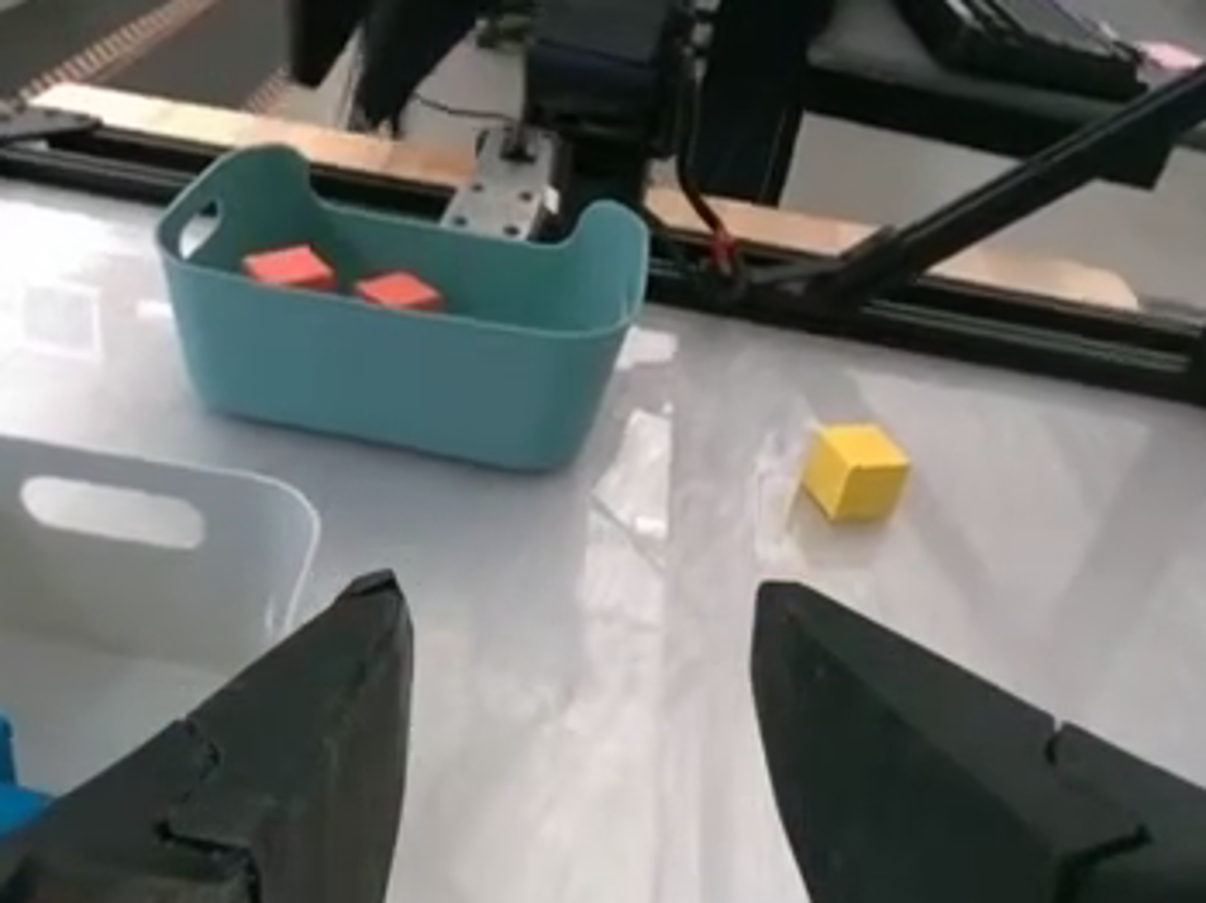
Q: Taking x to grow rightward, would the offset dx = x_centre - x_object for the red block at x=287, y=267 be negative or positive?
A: Positive
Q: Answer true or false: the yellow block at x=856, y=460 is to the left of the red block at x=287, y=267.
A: False
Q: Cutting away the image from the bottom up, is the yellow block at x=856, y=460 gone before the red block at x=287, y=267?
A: Yes
